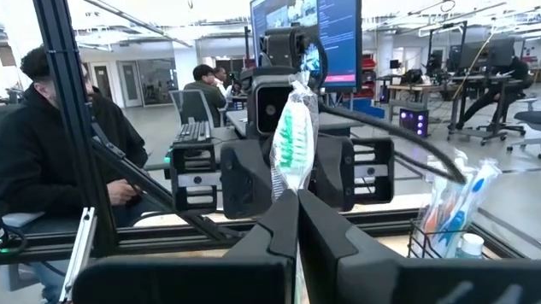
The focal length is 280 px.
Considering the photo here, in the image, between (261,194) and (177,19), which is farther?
(177,19)

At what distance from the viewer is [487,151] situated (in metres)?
3.746

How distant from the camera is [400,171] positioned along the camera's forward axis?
11.216ft

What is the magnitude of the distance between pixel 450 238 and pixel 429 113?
4655 mm

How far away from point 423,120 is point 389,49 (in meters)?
1.493

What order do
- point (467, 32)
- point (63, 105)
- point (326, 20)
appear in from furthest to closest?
point (467, 32)
point (326, 20)
point (63, 105)

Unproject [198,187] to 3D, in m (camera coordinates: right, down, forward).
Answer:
(-0.059, 0.029, 0.227)

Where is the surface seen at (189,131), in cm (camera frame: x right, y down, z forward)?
(-36.2, -9.3, 123.5)

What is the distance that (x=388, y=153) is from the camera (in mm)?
234

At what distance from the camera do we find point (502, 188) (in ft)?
9.103

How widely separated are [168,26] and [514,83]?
206.92 inches

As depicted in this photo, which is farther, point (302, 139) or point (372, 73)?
point (372, 73)

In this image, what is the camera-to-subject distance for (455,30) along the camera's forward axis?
14.626ft

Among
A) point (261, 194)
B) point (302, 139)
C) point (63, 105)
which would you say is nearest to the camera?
point (302, 139)

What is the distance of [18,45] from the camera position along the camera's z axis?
341.1cm

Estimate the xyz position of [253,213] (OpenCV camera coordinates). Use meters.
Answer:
(-0.012, 0.043, 0.193)

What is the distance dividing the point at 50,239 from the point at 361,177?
65.2 cm

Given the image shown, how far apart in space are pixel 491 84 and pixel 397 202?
4.272 m

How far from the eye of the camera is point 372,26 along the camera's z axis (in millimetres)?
4758

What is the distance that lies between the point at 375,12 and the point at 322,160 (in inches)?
212.68

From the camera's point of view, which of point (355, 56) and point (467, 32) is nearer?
point (355, 56)

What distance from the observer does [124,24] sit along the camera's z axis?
459.8cm

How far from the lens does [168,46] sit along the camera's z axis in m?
4.753
